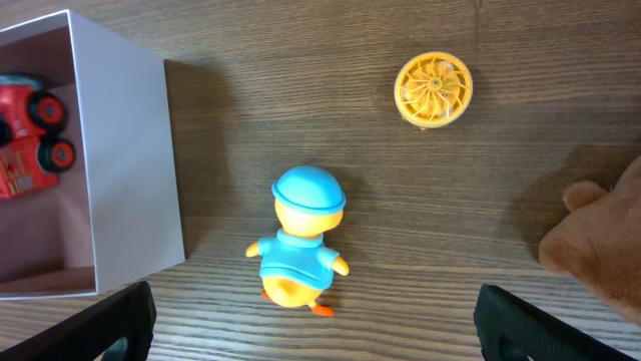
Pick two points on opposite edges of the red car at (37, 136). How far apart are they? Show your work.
Physical size ≈ 10.0 cm
Edges: (37, 81), (37, 189)
Apparent size = 189 - 81 = 108 px
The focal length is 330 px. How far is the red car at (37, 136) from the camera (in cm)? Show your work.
Distance from the camera = focal length · physical size / apparent size = 330 · 10.0 / 108 = 30.6 cm
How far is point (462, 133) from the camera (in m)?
0.24
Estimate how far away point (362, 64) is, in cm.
25.9
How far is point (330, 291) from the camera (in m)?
0.27
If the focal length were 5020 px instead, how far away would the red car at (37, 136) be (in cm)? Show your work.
Distance from the camera = focal length · physical size / apparent size = 5020 · 10.0 / 108 = 464.8 cm
